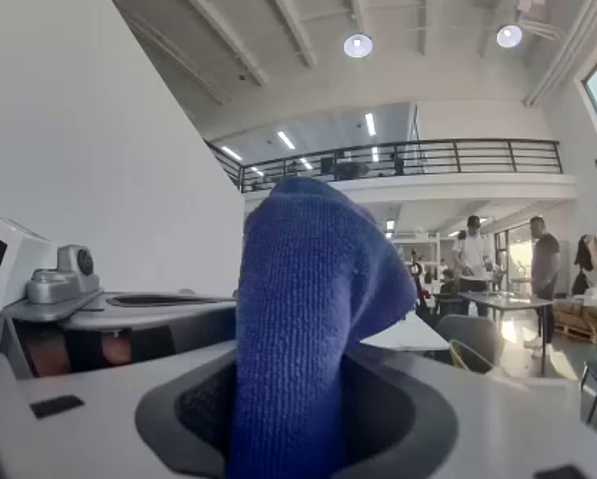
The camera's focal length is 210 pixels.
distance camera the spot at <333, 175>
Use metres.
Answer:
4.876 metres
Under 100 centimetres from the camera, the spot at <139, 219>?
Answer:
No
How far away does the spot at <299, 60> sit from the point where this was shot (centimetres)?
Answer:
478.2 centimetres
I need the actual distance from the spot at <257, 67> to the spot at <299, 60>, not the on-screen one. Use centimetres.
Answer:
114.9 centimetres
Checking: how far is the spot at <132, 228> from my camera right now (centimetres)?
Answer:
152.8 centimetres
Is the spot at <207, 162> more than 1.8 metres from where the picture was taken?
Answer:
Yes
